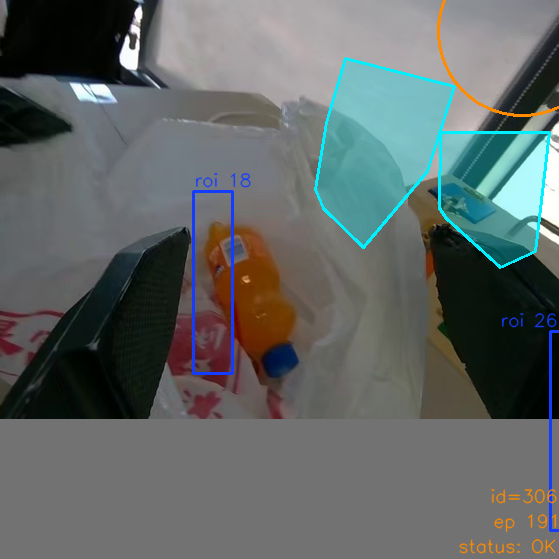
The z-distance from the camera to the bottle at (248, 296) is 0.259 meters.
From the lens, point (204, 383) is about 0.215 meters away.
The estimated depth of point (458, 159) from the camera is 0.727 meters.
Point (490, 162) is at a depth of 0.691 meters.
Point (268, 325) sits 0.254 meters from the camera.
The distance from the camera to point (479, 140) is 0.697 meters.
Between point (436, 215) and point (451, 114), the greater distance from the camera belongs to point (451, 114).
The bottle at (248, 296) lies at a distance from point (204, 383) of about 0.067 meters.
